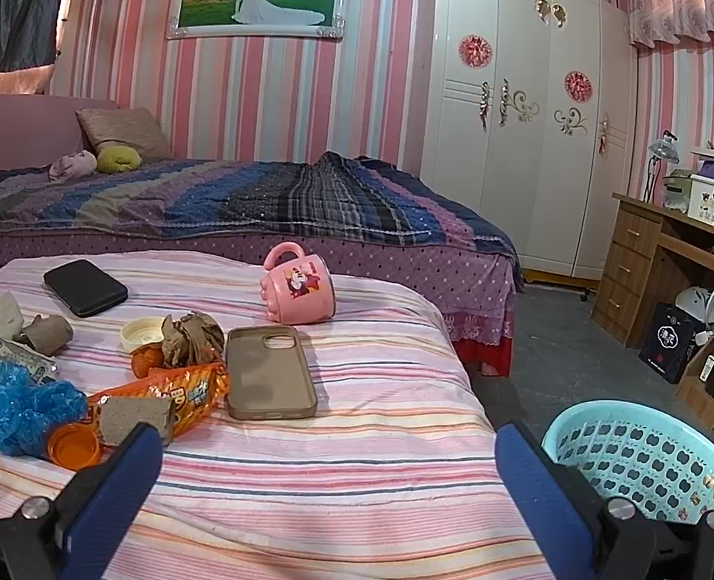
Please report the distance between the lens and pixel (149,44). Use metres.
2.38 m
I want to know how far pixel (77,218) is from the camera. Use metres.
0.96 m
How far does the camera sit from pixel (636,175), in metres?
2.30 m
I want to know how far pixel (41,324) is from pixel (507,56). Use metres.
2.60 m
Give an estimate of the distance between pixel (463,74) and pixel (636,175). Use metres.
1.45 m
